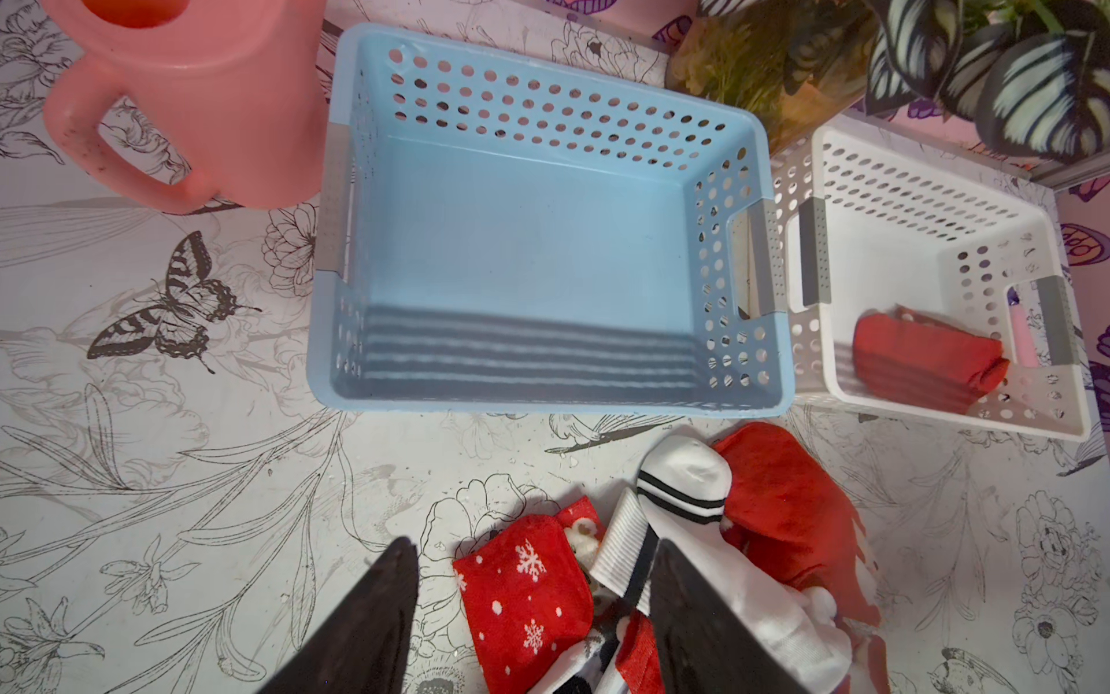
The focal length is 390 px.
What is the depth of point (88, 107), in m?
0.168
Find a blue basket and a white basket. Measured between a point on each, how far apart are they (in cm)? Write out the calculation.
Blue basket: at (545, 235), depth ≈ 32.2 cm
White basket: at (903, 235), depth ≈ 42.6 cm
Difference in the image plane ≈ 39.8 cm
Depth difference = 42.6 - 32.2 = 10.4 cm
Distance = sqrt(difference in the image plane^2 + depth difference^2) = sqrt(39.8^2 + 10.4^2) = 41.1 cm
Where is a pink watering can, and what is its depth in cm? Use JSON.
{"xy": [214, 63], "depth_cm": 16.9}
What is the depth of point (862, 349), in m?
0.388
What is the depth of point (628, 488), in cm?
30.0
